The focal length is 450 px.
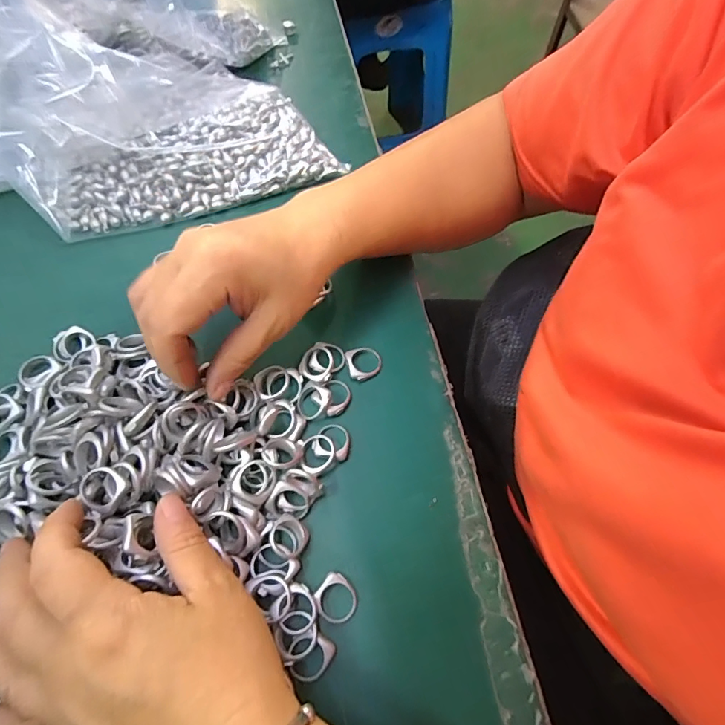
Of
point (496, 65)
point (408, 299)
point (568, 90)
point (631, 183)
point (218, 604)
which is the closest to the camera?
point (218, 604)

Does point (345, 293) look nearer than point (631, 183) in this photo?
No

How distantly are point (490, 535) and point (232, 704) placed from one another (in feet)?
0.478

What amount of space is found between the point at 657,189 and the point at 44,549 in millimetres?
302

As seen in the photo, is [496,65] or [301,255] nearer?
[301,255]

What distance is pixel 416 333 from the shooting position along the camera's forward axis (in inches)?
11.64

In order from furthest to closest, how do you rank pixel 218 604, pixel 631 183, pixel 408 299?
pixel 408 299 > pixel 631 183 > pixel 218 604

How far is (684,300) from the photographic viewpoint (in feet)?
0.629

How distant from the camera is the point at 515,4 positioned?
157.0 centimetres

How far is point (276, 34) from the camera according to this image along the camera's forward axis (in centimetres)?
43.2

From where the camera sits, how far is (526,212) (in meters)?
0.345

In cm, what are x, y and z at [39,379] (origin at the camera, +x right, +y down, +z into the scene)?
(-19.6, 1.0, 27.1)

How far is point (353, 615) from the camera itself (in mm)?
223

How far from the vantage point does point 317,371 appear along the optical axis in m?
0.282

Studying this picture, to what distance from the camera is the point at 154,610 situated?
173mm

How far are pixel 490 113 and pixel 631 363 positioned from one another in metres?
0.193

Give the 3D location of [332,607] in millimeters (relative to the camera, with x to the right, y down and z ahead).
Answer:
(-15, 123, 224)

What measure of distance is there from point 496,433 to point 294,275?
0.211m

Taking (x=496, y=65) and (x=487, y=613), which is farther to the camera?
(x=496, y=65)

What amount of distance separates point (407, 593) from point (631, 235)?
20.7 centimetres

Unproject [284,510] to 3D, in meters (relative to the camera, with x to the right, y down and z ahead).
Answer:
(-0.042, 0.081, 0.243)

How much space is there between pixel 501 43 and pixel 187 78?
1571 millimetres

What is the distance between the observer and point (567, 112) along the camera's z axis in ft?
0.814
